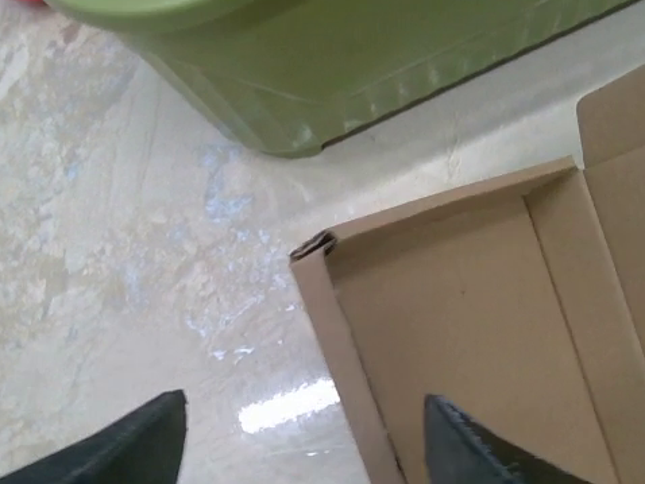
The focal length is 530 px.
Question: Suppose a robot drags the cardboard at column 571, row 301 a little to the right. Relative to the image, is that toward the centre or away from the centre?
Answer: away from the centre

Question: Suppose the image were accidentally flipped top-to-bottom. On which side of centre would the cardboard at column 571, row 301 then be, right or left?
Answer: right

